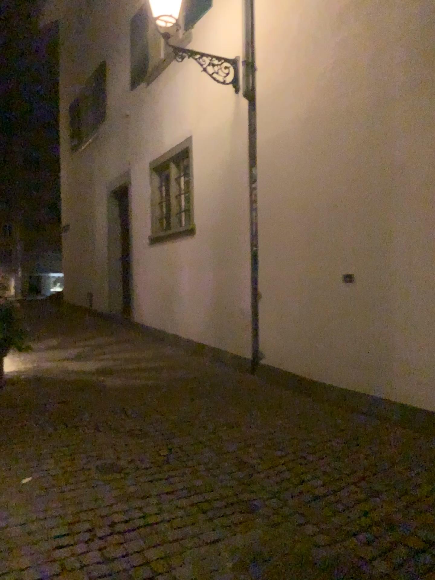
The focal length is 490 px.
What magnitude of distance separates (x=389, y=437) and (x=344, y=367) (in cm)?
97

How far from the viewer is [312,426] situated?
4.02 meters

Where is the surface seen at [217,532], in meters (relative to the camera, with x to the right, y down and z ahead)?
(0.00, 1.30, 2.54)

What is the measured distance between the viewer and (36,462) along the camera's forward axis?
10.9 ft

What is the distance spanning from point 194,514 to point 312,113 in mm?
3856

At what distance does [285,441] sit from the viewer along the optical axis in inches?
147

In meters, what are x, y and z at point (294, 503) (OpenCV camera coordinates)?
(0.46, 1.29, 2.87)

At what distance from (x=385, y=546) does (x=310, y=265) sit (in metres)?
2.91

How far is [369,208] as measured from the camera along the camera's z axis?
4.29m

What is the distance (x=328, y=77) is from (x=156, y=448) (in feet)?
12.2

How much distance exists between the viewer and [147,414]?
4410 millimetres

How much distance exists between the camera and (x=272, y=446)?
3.66 metres

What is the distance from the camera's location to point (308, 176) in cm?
495

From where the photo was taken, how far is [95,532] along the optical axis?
2.51m

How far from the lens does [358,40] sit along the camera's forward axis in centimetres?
436

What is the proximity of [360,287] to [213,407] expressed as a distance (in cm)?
175

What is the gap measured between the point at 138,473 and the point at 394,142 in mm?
3246

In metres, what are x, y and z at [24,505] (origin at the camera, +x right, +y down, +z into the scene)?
(-1.08, 1.25, 2.74)
